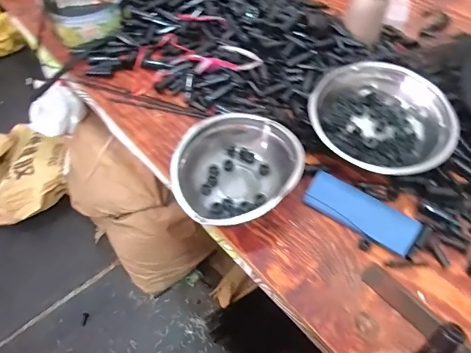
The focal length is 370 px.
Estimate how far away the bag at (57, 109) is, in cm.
84.2
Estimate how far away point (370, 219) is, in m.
0.54
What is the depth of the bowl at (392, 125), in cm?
59.7
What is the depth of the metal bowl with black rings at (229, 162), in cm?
57.4
